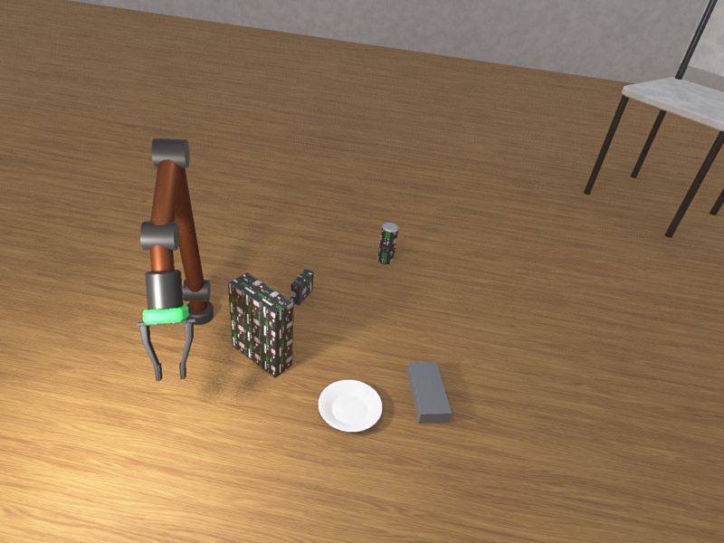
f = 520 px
Q: Say how far the spot at pixel (70, 154) is from the spot at pixel (624, 162). [m]
A: 2.56
Q: What's the camera depth reading for the plate at (349, 405) in m?
A: 1.21
Q: What's the extra depth of the spot at pixel (624, 162) beyond the box at (428, 393) in m?
A: 1.37
Q: Work out which of the spot at pixel (113, 436) and the spot at pixel (70, 154) is closer to the camera.
A: spot at pixel (113, 436)
Q: In this image, which is closer: the spot at pixel (417, 407) or the spot at pixel (284, 250)?
A: spot at pixel (417, 407)
